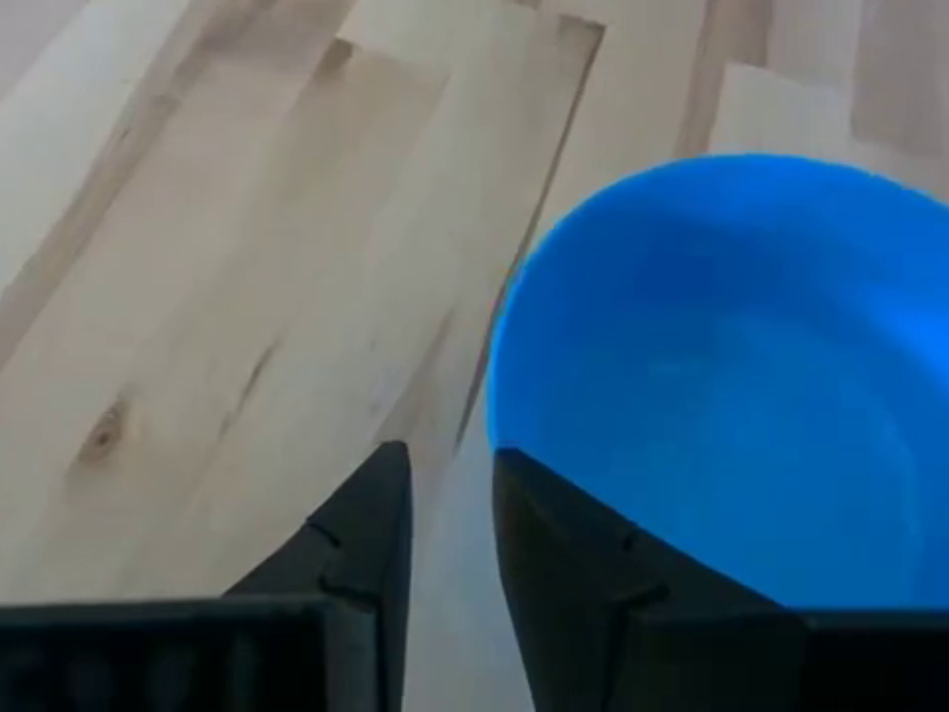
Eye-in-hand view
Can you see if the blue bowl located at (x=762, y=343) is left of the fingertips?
No.
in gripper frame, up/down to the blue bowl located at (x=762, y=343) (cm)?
Should be 0.6 centimetres up.
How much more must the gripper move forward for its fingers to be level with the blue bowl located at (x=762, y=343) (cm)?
About 5.5 centimetres, forward only.
